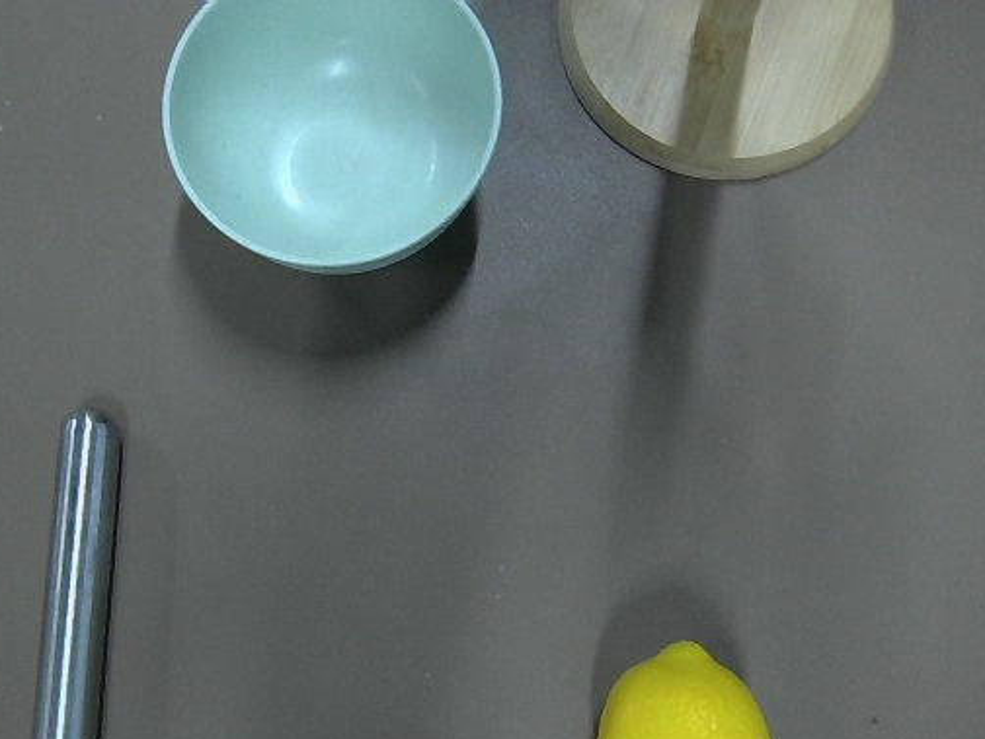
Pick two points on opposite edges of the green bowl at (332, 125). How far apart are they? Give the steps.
Real span ≈ 13.0 cm
Edge pixels: (164, 136), (496, 136)
Apparent span = 496 − 164 = 332 px
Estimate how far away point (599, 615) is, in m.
0.380
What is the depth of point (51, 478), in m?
0.395
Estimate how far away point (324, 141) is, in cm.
40.5
